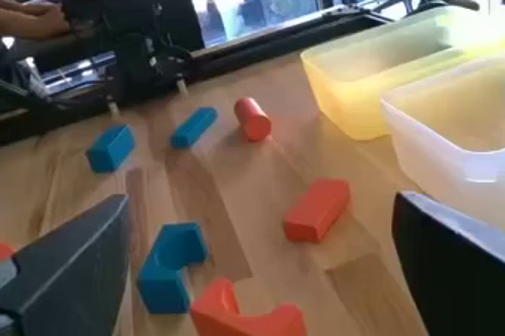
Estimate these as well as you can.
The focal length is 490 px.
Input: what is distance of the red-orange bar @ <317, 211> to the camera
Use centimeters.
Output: 36.5 centimeters
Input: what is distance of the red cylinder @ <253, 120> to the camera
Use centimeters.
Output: 52.0 centimeters
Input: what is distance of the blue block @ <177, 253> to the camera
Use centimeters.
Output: 36.3 centimeters
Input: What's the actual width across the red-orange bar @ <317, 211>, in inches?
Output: 1.2 inches
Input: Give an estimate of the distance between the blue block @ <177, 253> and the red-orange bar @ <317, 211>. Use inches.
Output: 4.3 inches
